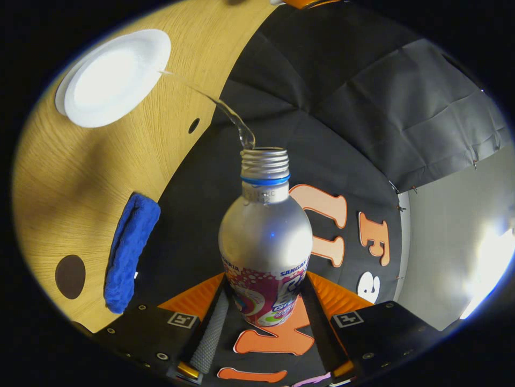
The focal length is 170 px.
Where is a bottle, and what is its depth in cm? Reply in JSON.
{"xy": [265, 230], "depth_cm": 9.0}
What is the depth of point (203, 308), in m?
0.083
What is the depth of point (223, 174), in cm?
61.9
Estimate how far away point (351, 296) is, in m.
0.087
